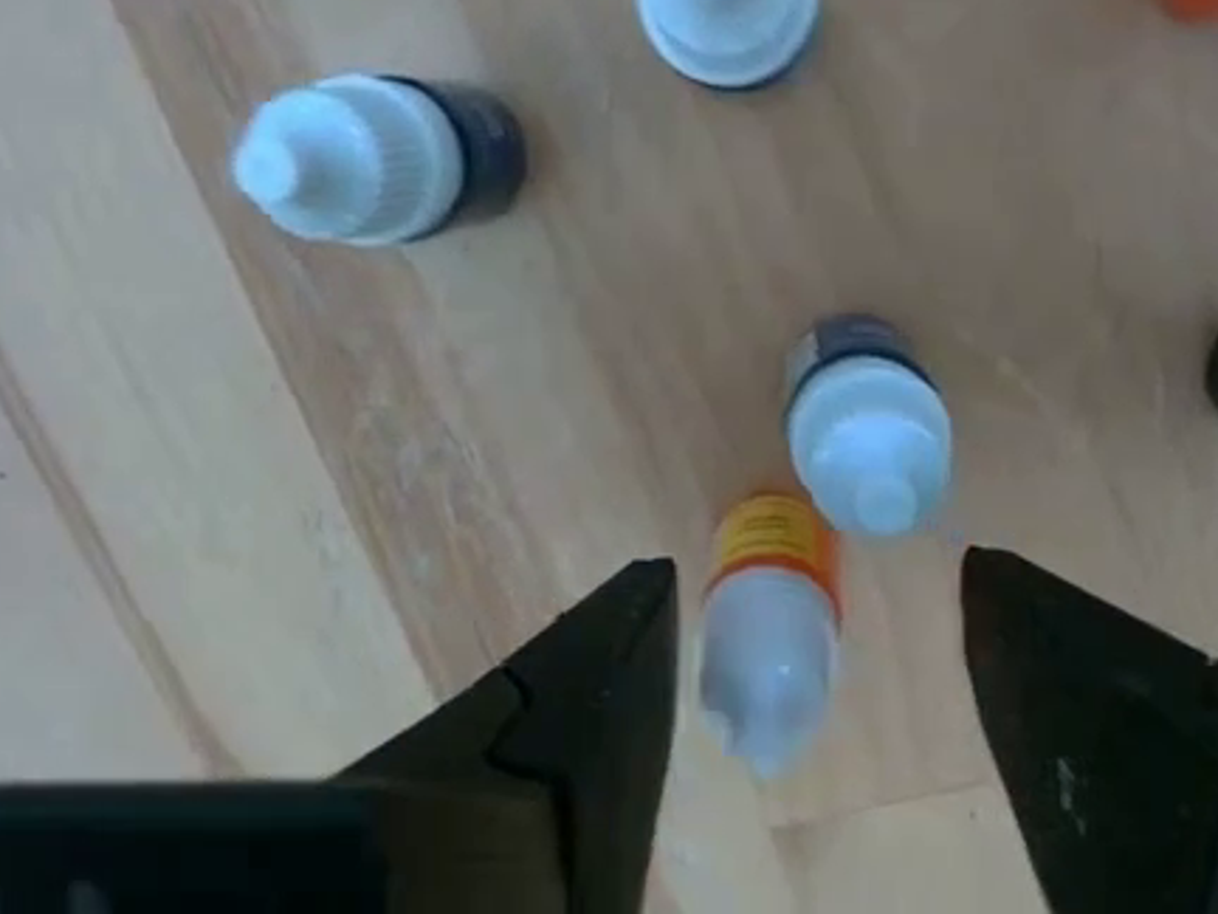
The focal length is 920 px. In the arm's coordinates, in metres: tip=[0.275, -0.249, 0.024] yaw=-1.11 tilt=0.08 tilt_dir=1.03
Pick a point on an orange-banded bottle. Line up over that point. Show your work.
Orange-banded bottle: pixel (762, 616)
Where the gripper would land: (813, 575)
Offset right in the picture ≈ -0.006 m
Offset up in the picture ≈ -0.003 m
Picture right, in the arm's axes = (cos(yaw), sin(yaw)) = (cos(-1.11), sin(-1.11)) = (0.445, -0.896)
Picture up, in the arm's axes = (-sin(yaw), cos(yaw)) = (0.896, 0.445)
Move = offset right × picture right + offset up × picture up = -0.006 × (0.445, -0.896) + (-0.003) × (0.896, 0.445) = (-0.005, 0.004) m
Target = tip + move = (0.275, -0.249) + (-0.005, 0.004) = (0.270, -0.245) m
Distance to move = √((-0.005)² + 0.004²) = 0.006 m
Lined up before moving (within 0.02 m)? 0.006 < 0.02, so yes
